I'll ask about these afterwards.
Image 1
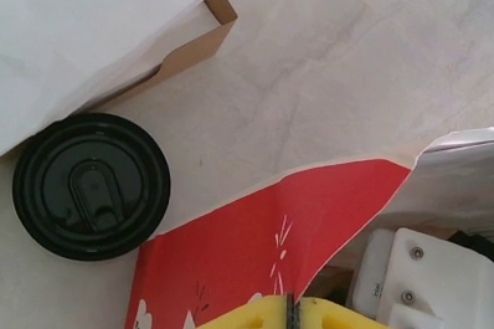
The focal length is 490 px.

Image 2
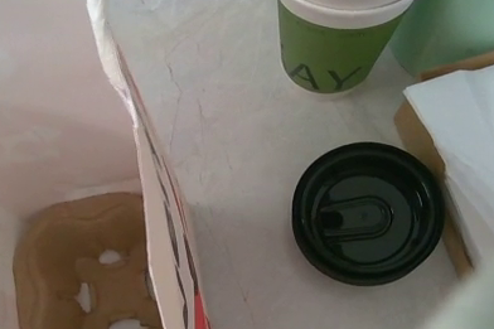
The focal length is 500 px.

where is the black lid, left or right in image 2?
right
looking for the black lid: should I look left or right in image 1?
left
